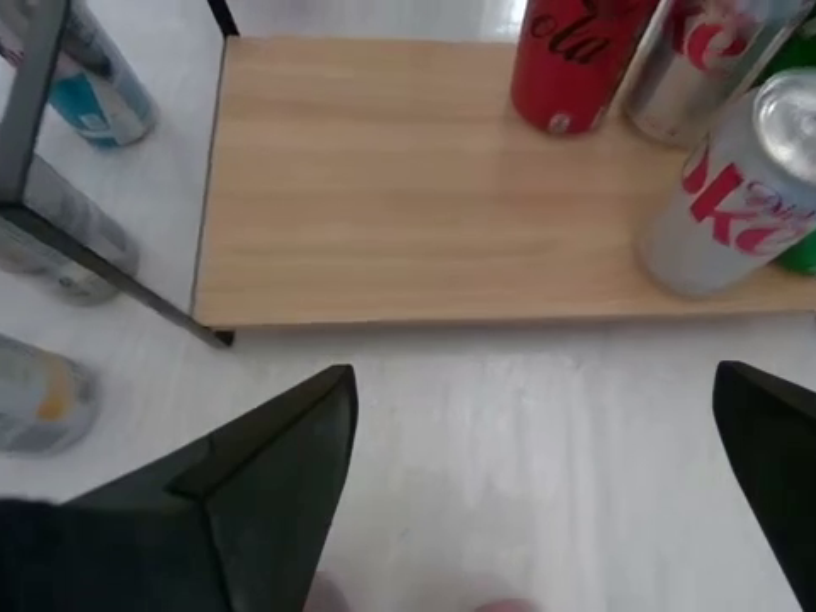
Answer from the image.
With the camera turned upside down around its lens axis, which side of the silver cola can at pixel x=719, y=41 would the red can at pixel x=580, y=33 be on, right or left? Return JSON.
=> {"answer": "right"}
Suppose the silver cola can at pixel x=719, y=41 leans over sideways onto the red can at pixel x=580, y=33. Which side of the silver cola can at pixel x=719, y=41 should be propped, left or right, camera's view? Return JSON.
=> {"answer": "left"}
